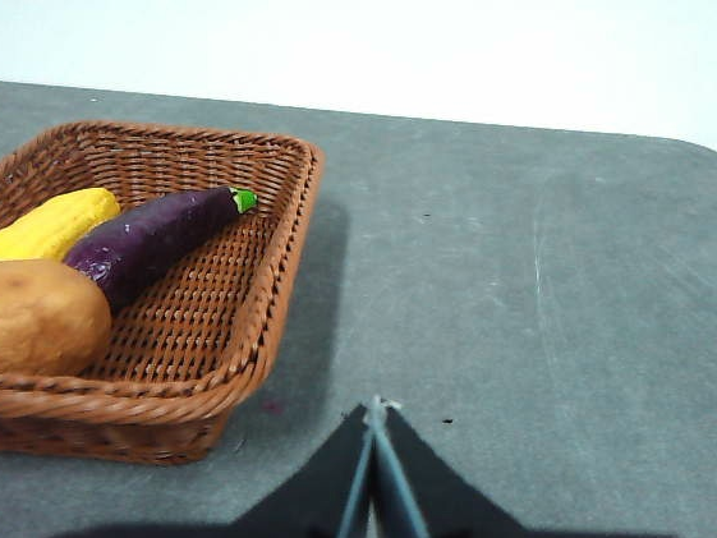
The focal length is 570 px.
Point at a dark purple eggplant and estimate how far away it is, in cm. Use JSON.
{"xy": [155, 234], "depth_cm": 33.1}
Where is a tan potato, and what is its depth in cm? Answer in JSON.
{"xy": [30, 317], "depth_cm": 24.0}
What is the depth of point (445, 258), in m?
0.440
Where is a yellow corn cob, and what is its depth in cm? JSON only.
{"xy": [47, 224], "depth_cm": 31.9}
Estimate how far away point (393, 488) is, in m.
0.096
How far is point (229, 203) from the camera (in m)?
0.405
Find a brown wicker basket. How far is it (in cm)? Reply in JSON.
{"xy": [165, 332], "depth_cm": 31.5}
